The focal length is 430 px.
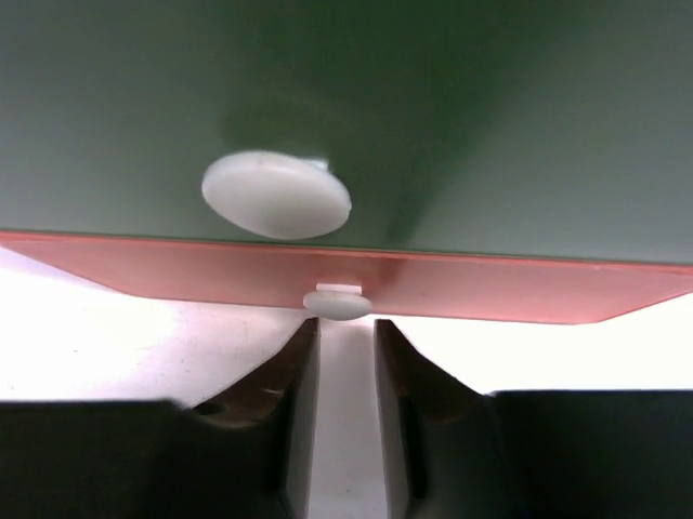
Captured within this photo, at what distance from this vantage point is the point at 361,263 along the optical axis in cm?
10.8

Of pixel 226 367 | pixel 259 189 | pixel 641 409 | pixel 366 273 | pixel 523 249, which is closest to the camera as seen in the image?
pixel 641 409

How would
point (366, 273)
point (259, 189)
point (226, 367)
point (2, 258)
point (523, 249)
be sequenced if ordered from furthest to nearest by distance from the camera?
point (2, 258) → point (226, 367) → point (366, 273) → point (523, 249) → point (259, 189)

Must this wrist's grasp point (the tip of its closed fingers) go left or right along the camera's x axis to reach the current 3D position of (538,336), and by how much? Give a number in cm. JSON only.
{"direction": "right", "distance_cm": 7.5}

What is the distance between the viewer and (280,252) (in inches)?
4.16

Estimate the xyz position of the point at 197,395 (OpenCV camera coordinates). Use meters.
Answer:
(-0.062, 0.054, 0.171)

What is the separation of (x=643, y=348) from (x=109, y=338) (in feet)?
0.713

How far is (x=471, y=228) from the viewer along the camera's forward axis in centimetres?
8.6

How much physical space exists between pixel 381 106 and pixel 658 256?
0.251 feet

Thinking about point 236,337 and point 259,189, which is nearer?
point 259,189

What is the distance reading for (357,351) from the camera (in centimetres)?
17.1

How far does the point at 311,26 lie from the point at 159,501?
0.046 metres

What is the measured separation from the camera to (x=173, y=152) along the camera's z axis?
0.069 meters

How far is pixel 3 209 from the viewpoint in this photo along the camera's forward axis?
0.098 meters

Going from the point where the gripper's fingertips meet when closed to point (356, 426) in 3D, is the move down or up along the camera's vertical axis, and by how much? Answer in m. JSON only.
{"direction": "down", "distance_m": 0.039}

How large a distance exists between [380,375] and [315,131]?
8.4 cm

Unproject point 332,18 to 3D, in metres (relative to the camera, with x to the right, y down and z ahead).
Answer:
(-0.002, -0.024, 0.042)

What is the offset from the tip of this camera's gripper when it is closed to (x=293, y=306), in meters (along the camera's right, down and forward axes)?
(-0.021, -0.006, 0.023)

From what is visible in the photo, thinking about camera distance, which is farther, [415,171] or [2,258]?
[2,258]

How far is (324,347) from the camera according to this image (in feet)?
0.566

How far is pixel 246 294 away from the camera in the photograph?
0.513 feet

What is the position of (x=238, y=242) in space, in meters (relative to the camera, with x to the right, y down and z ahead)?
(-0.028, -0.005, 0.105)

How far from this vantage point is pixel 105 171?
0.252ft

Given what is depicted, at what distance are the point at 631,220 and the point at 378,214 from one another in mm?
47

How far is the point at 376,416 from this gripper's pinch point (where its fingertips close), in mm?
40

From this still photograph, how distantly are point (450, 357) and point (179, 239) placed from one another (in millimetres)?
111

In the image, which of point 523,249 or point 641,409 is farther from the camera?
point 523,249
